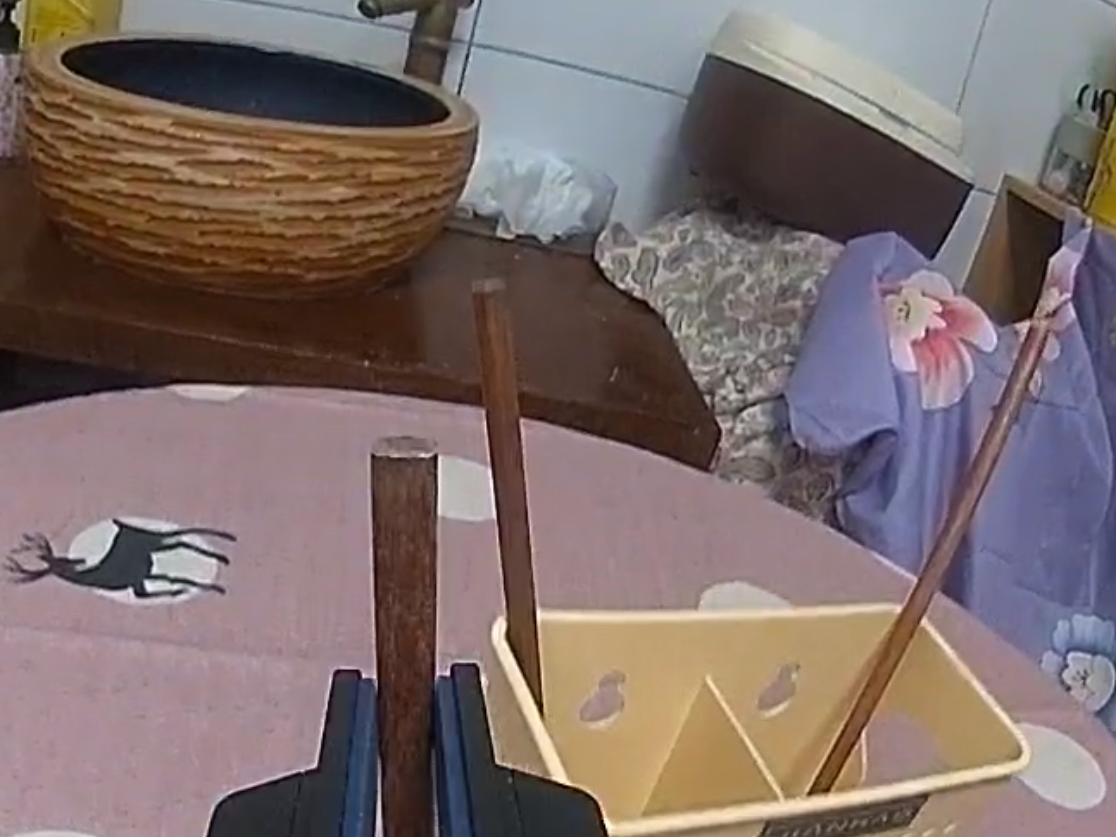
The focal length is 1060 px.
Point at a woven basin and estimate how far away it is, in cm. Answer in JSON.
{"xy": [207, 163], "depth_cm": 69.8}
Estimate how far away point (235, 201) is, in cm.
71.5
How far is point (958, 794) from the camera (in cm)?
23.1
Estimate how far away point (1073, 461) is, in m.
0.800
